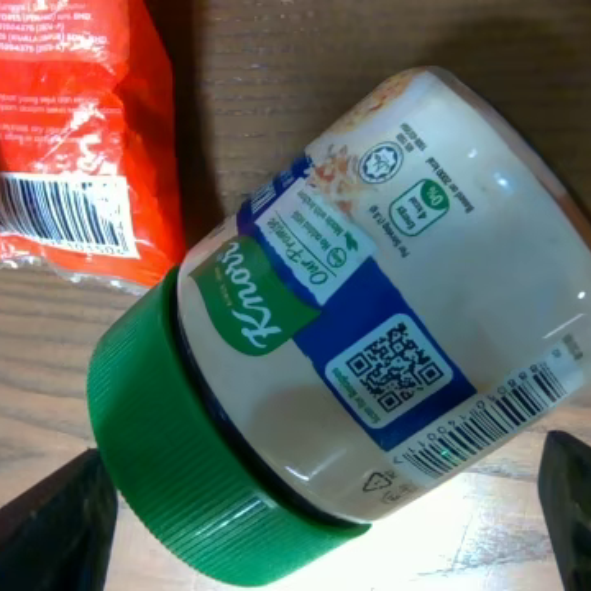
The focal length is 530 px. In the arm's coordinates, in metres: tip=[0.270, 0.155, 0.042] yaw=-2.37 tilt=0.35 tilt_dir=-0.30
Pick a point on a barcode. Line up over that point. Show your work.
Barcode: at (66, 212)
Spot straight below the gripper: (314, 488)
Error right in the picture ≈ -0.063 m
Error up in the picture ≈ 0.050 m
Picture right, in the arm's axes = (cos(yaw), sin(yaw)) = (cos(-2.37), sin(-2.37)) = (-0.717, -0.697)
Picture up, in the arm's axes = (-sin(yaw), cos(yaw)) = (0.697, -0.717)
Move = error right × picture right + error up × picture up = -0.063 × (-0.717, -0.697) + 0.050 × (0.697, -0.717) = (0.080, 0.008) m
New position = tip + move = (0.270, 0.155) + (0.080, 0.008) = (0.350, 0.163) m
Distance to move = √(0.080² + 0.008²) = 0.080 m
Already lined up (within 0.02 m)? 0.080 ≥ 0.02, so no
